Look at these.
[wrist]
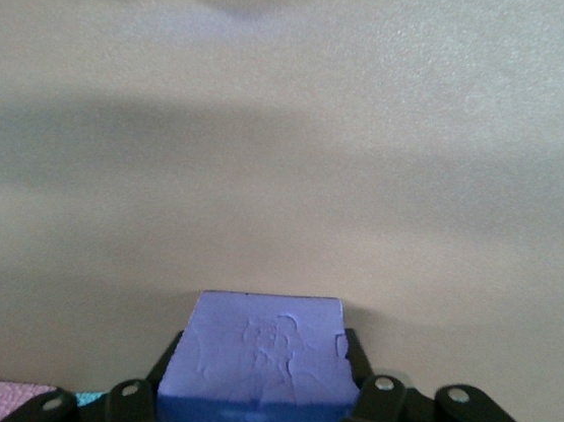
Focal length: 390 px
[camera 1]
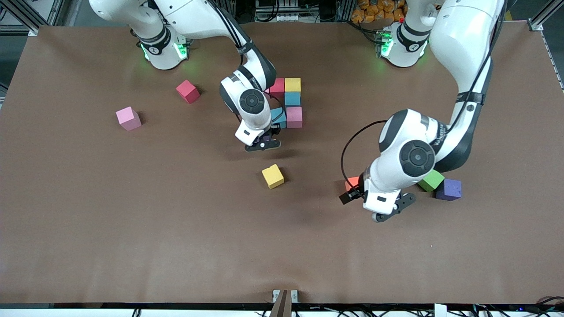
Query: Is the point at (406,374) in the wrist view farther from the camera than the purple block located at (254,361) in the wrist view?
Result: Yes
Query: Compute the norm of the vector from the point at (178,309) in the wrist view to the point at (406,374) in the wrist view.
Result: I'd say 10.2 centimeters.
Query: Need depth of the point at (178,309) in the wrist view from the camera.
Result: Its depth is about 16.7 centimeters.
